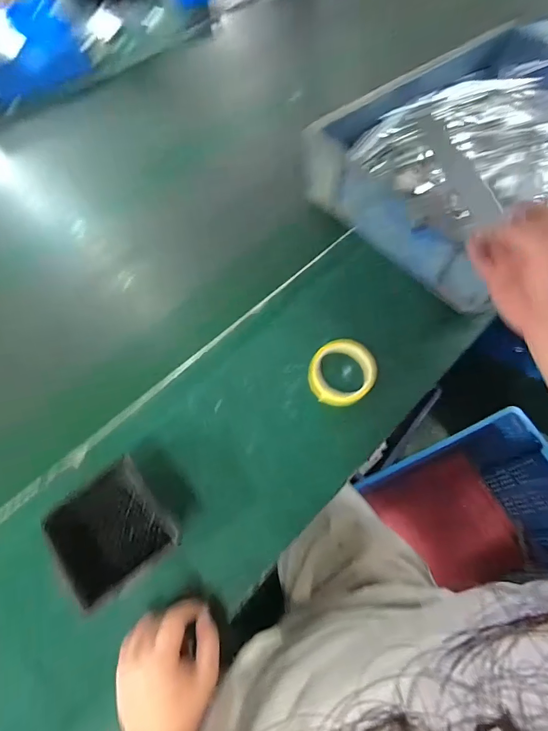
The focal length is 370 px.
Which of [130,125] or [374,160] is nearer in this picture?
[374,160]

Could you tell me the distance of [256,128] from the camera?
1311 mm

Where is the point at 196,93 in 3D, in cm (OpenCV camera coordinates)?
(-24.6, -86.7, 118.1)

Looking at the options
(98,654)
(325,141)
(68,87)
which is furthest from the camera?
(68,87)

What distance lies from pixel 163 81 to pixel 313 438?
1189 millimetres

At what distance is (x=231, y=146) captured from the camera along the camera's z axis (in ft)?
4.29

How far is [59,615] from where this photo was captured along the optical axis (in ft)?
1.49

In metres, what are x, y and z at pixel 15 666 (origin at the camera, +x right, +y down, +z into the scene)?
(-0.295, 0.343, 0.423)

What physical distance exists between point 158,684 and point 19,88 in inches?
48.49

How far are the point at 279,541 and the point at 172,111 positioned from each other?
4.221ft

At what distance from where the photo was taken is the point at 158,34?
3.545 feet

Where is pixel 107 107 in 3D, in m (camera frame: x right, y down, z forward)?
(-0.481, -0.745, 1.072)

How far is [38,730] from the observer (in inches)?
15.92

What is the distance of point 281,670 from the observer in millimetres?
446

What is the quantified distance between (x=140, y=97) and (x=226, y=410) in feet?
3.56

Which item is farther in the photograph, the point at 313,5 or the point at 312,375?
the point at 313,5

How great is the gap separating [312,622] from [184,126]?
138.6 centimetres

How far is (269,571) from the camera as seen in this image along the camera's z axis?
1.500ft

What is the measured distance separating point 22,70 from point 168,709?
49.86 inches

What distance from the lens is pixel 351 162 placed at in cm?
71.3

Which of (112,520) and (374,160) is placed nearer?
(112,520)

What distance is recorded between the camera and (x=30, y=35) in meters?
0.87

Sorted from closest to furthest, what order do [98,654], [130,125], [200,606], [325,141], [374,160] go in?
[200,606], [98,654], [374,160], [325,141], [130,125]
